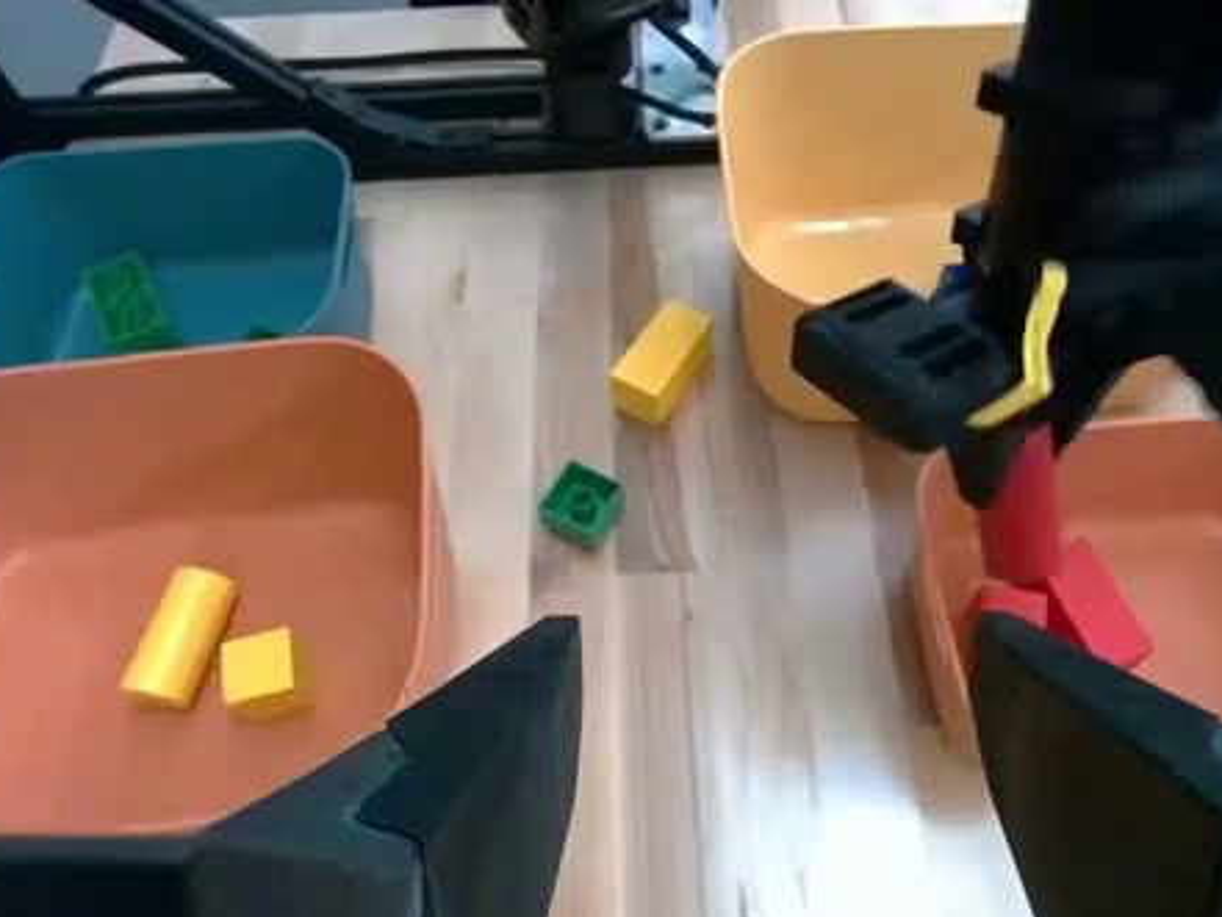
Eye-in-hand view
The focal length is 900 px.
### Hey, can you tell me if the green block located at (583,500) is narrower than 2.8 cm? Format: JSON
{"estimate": false}

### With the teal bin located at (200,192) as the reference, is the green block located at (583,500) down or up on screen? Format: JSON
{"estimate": "down"}

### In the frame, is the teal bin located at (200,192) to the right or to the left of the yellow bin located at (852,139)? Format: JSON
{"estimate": "left"}

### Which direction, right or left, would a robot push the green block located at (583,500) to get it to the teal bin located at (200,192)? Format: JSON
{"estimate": "left"}

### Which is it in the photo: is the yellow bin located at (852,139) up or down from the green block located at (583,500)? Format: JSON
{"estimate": "up"}

